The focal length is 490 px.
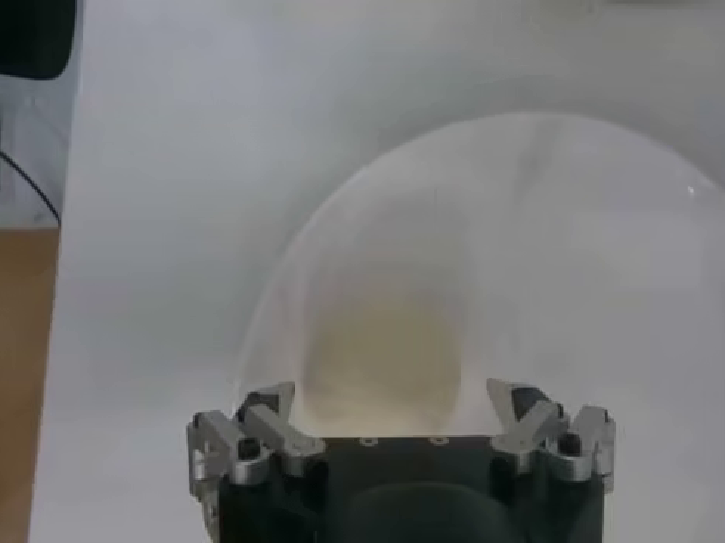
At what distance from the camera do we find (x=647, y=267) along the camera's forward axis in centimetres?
26.5

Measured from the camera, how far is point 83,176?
0.247 meters

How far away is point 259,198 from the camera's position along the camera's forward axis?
10.01 inches

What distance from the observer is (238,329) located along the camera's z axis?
25.2 cm

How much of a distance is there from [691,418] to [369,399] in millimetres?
186

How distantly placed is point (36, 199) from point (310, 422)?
69.7cm

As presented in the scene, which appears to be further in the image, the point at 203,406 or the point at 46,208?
the point at 46,208

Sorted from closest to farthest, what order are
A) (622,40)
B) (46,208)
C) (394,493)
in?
(394,493) → (622,40) → (46,208)

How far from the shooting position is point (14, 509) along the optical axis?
970mm

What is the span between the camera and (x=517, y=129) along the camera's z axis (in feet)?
0.798

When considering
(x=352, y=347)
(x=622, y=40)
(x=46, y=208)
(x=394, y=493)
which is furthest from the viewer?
(x=46, y=208)

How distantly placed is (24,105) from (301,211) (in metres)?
0.676

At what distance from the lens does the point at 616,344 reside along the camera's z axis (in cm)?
26.7

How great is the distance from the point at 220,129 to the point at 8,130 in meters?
0.646

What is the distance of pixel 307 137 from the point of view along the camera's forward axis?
0.257 meters

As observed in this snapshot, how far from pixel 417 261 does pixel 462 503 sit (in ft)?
0.456

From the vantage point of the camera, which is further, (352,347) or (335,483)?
(352,347)

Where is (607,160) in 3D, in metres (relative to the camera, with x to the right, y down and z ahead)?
(0.127, -0.058, 0.251)

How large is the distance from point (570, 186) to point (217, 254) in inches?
7.35

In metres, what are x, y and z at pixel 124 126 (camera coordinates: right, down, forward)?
(-0.120, -0.073, 0.249)

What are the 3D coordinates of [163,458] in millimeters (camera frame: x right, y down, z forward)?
(-101, 95, 247)

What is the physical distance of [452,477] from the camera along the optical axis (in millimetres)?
145
